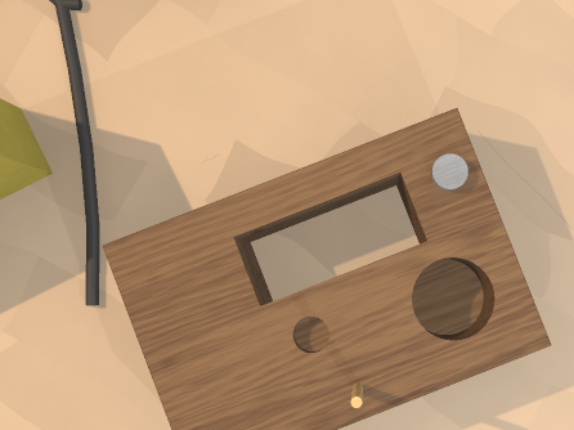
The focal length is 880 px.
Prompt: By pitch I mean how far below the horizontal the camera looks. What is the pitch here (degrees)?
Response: 83°

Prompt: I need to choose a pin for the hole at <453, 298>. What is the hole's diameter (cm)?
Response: 3.5 centimetres

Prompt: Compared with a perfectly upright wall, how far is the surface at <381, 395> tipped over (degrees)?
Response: 90°

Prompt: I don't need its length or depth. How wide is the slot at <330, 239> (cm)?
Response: 3.2 centimetres

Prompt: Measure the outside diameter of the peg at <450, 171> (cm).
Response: 1.5 centimetres

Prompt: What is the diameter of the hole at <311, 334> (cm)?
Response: 1.5 centimetres

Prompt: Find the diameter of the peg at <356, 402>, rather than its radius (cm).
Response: 0.4 centimetres

